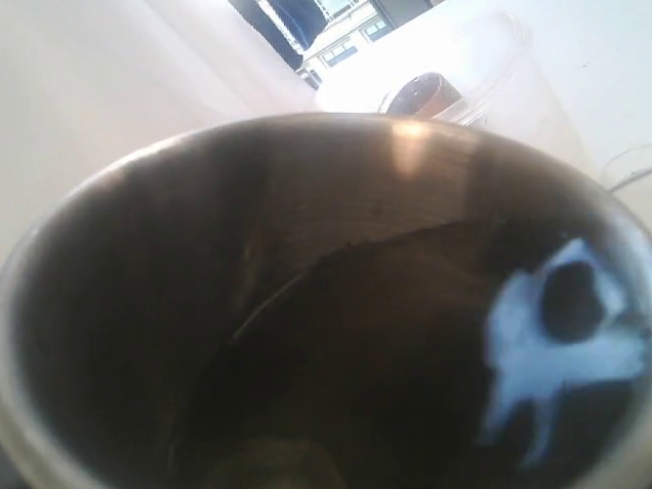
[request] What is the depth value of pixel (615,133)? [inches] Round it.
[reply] Estimated at 14 inches.
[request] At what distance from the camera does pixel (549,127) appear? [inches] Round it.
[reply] The depth is 11 inches.
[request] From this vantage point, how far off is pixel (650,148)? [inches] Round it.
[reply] That's 13 inches.
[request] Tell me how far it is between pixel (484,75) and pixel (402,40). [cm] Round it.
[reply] The distance is about 48 centimetres.
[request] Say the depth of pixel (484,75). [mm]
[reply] The camera is 317 millimetres from pixel (484,75).
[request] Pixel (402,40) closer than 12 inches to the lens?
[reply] no
